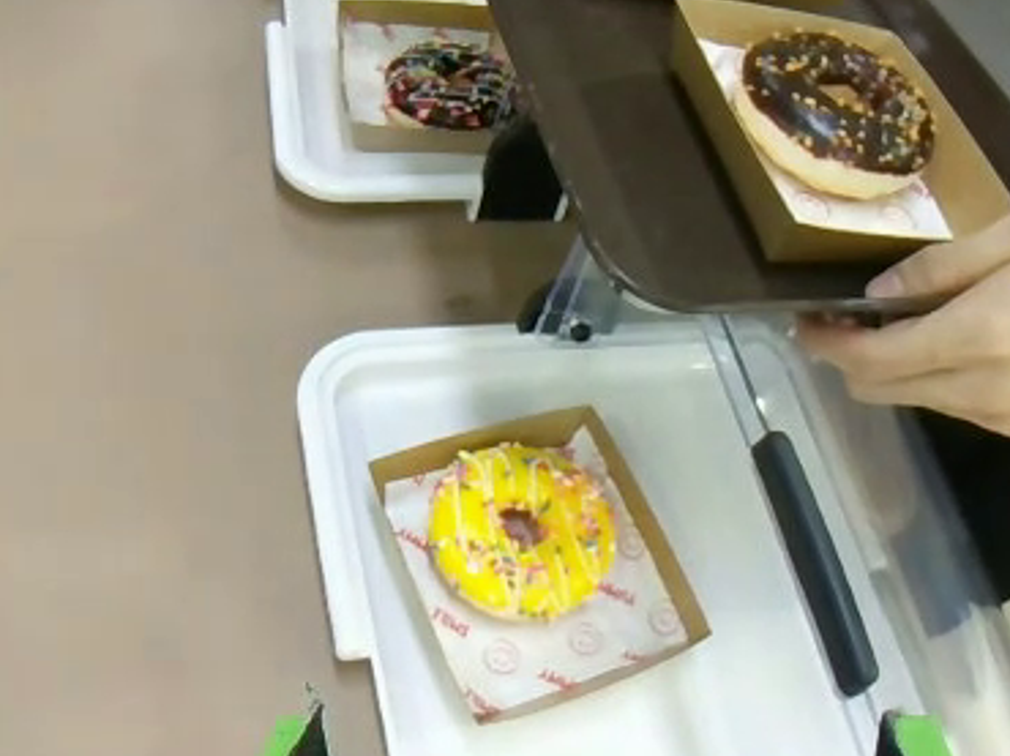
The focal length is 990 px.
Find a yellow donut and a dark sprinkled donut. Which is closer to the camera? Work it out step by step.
Yellow donut: pixel (522, 544), depth ≈ 47.9 cm
Dark sprinkled donut: pixel (850, 107), depth ≈ 39.4 cm
Depths: 39.4 < 47.9
Closer to the camera: dark sprinkled donut
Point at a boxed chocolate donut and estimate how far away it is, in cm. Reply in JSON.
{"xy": [954, 197], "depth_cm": 40.3}
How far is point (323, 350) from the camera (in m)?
0.542
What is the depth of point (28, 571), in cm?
43.2
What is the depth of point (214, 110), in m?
0.614
